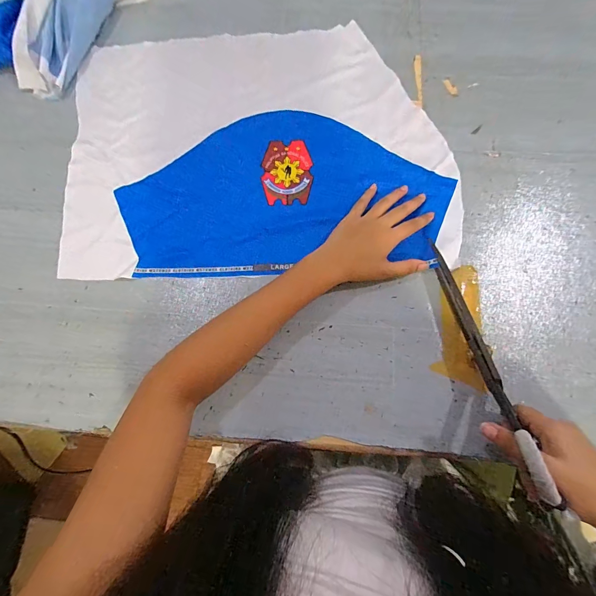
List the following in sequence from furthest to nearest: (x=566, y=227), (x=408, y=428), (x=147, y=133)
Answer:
(x=147, y=133) > (x=566, y=227) > (x=408, y=428)

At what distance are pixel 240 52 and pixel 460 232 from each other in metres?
0.413

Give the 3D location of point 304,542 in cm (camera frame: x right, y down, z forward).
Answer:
(0.4, 16.1, 21.2)

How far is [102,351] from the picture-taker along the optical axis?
15.46 inches

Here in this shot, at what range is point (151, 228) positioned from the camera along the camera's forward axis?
419mm

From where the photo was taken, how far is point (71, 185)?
1.426 feet

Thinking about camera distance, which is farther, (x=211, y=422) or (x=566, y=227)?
(x=566, y=227)

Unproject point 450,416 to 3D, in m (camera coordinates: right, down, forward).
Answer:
(0.171, 0.133, 0.363)

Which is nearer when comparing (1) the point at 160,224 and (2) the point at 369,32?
(1) the point at 160,224

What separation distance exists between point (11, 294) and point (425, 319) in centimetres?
51.2

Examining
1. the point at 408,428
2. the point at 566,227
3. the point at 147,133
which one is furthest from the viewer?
the point at 147,133

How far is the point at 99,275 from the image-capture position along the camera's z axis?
412mm

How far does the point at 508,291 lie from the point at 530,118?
0.832 ft

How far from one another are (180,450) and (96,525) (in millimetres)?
76

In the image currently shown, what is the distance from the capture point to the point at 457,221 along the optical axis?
41.6cm

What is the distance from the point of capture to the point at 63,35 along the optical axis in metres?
0.460

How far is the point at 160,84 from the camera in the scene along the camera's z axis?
463mm

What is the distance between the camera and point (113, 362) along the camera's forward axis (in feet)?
1.277

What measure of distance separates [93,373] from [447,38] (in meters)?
0.677

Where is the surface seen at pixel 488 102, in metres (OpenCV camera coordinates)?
(0.268, -0.274, 0.452)

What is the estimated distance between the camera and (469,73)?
1.529 feet

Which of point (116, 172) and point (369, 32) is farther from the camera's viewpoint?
point (369, 32)

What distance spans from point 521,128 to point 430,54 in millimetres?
174
